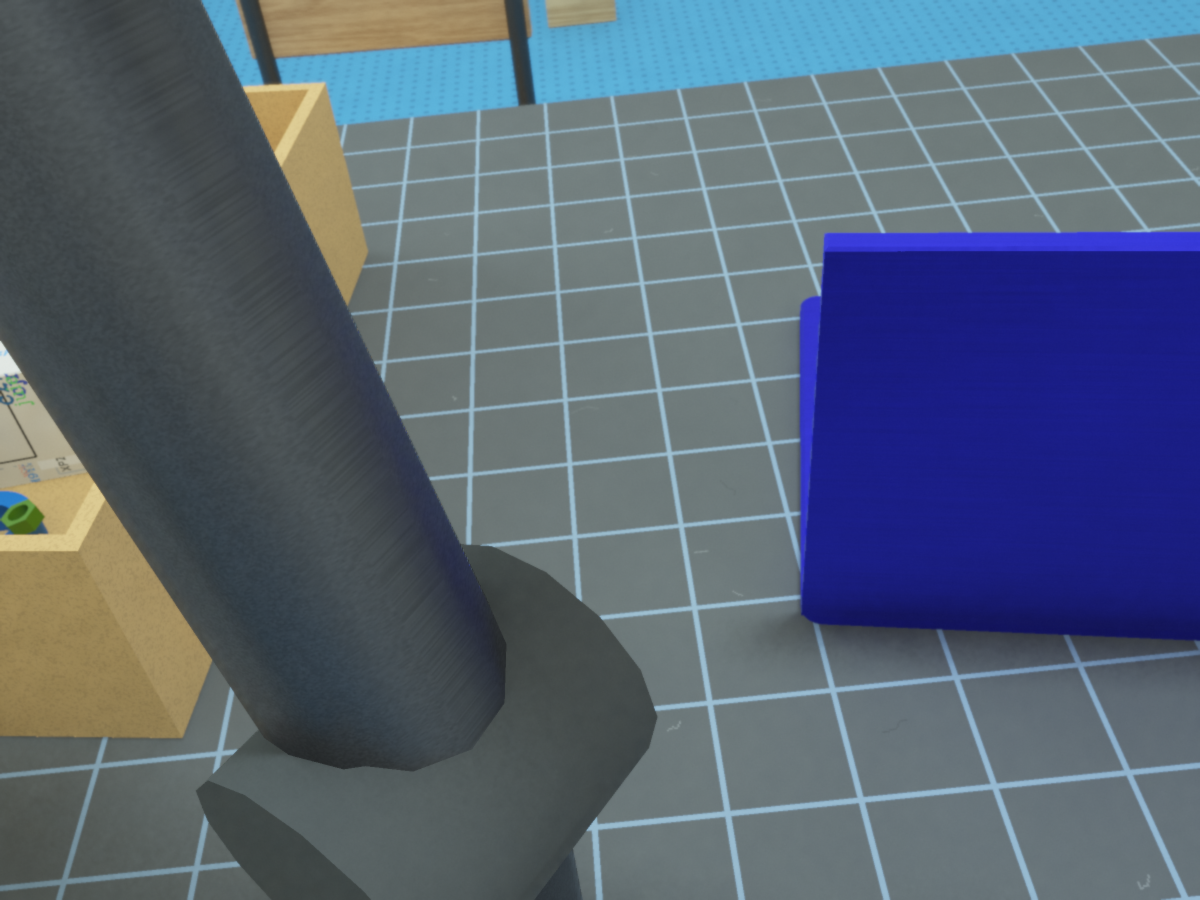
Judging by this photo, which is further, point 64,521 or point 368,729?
point 64,521

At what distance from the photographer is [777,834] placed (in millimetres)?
459

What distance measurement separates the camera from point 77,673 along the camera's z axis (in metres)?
0.486

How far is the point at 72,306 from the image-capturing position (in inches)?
6.98

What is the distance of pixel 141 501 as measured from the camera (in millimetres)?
200

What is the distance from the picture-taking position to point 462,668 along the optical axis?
0.235 meters

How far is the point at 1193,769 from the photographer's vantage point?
1.525 feet

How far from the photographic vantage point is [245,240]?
186 mm

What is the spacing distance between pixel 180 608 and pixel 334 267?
20.68 inches

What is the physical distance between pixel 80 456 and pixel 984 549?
1.190 feet

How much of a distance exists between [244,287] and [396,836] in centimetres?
10.9

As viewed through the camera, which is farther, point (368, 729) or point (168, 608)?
point (168, 608)

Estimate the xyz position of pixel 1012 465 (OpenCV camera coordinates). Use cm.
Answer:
(14.9, 0.6, 42.8)

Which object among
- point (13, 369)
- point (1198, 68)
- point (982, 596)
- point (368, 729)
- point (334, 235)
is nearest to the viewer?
point (368, 729)

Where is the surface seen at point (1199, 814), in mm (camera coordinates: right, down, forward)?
(228, 139, 451)

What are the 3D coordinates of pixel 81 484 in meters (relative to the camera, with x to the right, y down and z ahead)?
(-0.279, 0.019, 0.637)

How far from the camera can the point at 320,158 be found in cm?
70.0

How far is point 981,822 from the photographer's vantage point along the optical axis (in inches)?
17.94

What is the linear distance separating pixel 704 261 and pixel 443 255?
0.173 meters

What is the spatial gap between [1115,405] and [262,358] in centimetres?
30.7

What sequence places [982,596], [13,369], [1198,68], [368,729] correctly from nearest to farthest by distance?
1. [368,729]
2. [982,596]
3. [13,369]
4. [1198,68]

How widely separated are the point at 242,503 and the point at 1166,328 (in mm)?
294

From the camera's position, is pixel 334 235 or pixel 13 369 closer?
pixel 13 369
